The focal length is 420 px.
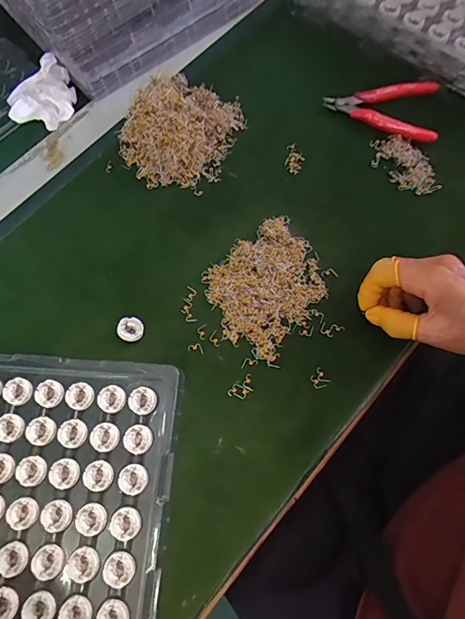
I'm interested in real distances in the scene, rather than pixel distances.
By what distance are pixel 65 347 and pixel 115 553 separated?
0.18 meters

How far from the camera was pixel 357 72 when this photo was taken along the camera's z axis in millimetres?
546

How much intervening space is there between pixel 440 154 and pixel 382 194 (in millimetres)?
81

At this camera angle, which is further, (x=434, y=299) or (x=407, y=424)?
(x=407, y=424)

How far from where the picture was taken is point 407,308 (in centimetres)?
37.6

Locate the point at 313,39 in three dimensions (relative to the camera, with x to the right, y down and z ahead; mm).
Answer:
(105, -348, 534)

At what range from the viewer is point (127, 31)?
45.7 cm

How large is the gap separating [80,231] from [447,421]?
1.732 ft

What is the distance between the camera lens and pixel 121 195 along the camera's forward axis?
1.431ft

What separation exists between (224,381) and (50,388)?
15.3 centimetres

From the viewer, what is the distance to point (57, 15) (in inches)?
15.79

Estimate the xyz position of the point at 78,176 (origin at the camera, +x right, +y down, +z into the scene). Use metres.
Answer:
(-0.166, -0.143, 0.446)

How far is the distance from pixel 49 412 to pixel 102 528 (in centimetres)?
10.4

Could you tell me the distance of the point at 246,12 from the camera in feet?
1.76

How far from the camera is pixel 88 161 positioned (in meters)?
0.46

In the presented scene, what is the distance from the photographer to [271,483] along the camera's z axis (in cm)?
34.3

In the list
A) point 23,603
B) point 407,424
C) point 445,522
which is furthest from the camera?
point 407,424

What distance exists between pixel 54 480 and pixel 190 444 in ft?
0.37

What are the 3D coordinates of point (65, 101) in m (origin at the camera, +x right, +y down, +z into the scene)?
(-0.192, -0.240, 0.478)

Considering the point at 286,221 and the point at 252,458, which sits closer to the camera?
the point at 252,458

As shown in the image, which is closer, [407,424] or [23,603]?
[23,603]

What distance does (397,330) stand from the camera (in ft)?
1.12

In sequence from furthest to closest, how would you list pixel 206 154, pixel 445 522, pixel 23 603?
pixel 206 154, pixel 445 522, pixel 23 603
